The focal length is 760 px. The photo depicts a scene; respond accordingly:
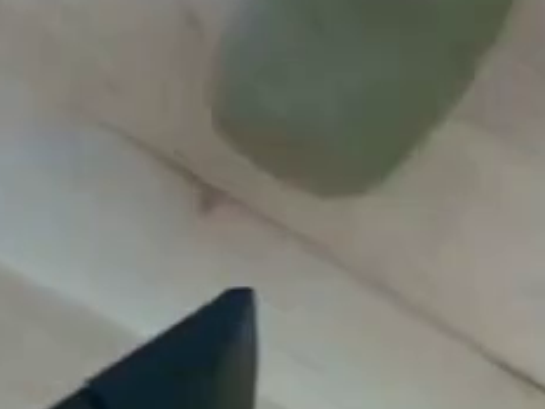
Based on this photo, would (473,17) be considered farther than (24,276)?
No

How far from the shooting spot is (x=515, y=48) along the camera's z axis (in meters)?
0.170

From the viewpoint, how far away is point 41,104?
0.606 feet

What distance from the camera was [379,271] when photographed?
0.623 ft

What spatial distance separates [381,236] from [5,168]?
9.2 cm

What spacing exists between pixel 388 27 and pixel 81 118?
0.254ft

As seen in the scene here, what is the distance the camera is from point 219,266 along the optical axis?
7.62 inches

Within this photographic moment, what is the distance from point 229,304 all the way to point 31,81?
105 millimetres

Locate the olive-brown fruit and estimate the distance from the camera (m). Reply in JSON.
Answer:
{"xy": [367, 15], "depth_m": 0.150}

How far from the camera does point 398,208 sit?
184 mm

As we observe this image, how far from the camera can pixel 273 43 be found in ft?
0.542

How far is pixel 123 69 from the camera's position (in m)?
0.180

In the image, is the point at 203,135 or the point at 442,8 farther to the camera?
the point at 203,135

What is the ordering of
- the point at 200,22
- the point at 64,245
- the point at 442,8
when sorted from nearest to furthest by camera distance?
the point at 442,8
the point at 200,22
the point at 64,245

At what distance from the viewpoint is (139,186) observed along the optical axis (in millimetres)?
189

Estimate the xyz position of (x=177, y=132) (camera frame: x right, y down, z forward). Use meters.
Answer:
(-0.022, -0.017, 0.184)

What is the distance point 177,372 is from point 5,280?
0.133 metres

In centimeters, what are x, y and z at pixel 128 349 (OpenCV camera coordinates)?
(-3.7, 3.7, 20.3)
